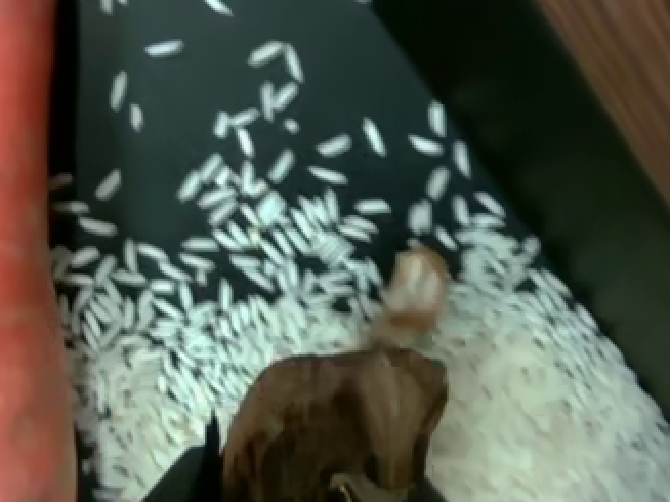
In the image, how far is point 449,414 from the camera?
14.5cm

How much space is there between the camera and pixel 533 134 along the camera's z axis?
119mm

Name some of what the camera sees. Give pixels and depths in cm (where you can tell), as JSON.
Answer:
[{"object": "brown food scrap", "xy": [332, 449]}, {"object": "shallow black tray", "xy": [546, 142], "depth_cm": 11.7}]

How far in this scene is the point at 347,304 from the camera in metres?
0.141

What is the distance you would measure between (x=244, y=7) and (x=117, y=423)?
0.294ft

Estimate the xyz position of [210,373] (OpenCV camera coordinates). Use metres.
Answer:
(-0.027, 0.026, 0.140)

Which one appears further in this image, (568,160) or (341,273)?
(341,273)

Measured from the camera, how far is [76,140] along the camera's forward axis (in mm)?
127

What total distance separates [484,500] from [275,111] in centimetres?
9.5

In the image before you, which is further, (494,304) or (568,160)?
(494,304)

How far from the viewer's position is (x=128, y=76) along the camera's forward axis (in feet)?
0.414

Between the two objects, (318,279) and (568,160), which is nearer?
(568,160)

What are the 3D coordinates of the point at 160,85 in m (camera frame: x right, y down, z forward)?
(-0.034, -0.032, 0.127)

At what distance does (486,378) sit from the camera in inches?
5.77

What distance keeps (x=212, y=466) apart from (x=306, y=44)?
82 mm

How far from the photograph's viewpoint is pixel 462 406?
14.6 cm

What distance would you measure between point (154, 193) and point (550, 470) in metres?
0.106

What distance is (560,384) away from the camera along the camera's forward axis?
0.493 feet
